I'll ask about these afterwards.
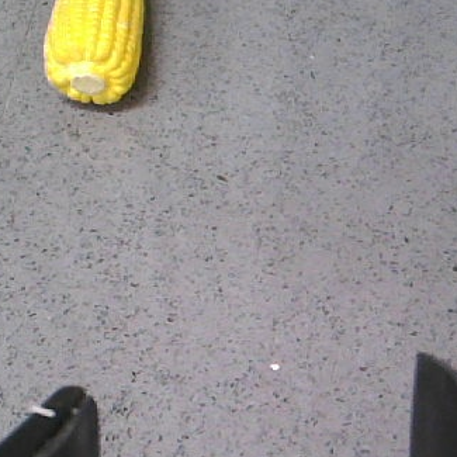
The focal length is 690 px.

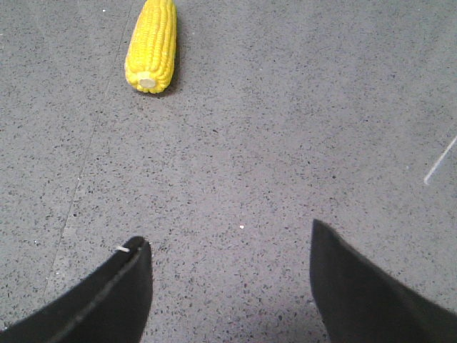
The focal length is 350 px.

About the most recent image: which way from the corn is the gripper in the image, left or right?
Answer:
Right.
